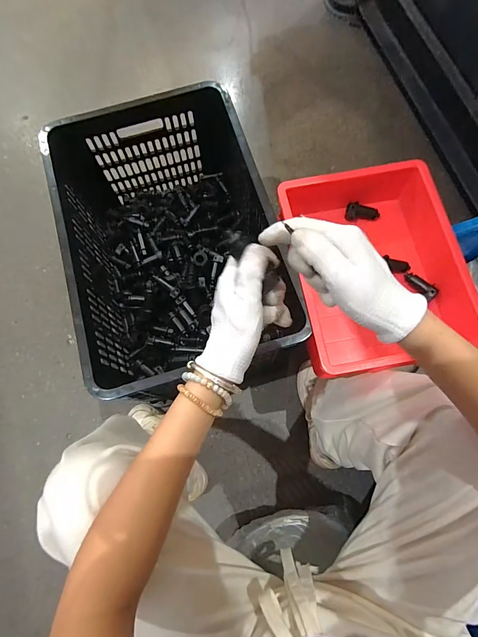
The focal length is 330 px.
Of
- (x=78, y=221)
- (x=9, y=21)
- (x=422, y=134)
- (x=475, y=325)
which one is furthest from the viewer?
(x=9, y=21)

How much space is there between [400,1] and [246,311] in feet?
3.888

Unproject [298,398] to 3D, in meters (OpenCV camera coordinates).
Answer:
(0.141, 0.192, 0.766)

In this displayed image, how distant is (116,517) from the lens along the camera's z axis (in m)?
0.254

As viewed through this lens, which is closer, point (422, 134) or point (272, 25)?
point (422, 134)

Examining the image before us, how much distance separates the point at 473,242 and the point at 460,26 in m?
0.518

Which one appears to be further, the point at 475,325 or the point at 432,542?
the point at 475,325

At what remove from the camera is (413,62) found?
0.968 m

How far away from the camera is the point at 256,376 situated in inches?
31.22

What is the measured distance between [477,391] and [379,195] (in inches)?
20.24

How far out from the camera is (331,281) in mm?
246

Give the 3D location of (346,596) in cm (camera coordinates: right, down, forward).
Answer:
(13.5, 35.2, 39.5)

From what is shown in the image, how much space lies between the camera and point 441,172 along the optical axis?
0.954 metres

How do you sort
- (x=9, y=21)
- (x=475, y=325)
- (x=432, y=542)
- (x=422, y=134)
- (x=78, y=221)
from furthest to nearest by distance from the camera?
(x=9, y=21), (x=422, y=134), (x=78, y=221), (x=475, y=325), (x=432, y=542)

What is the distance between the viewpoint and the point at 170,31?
1.181 metres

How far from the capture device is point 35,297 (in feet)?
2.792

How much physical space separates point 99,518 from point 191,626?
184mm

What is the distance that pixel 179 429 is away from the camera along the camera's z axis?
0.915 feet

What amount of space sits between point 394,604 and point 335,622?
0.086 metres

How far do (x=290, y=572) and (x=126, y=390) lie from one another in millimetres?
339

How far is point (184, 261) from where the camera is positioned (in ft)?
2.417

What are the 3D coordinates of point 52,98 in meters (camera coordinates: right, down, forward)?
(-0.588, -0.687, 1.068)

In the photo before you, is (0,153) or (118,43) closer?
(0,153)
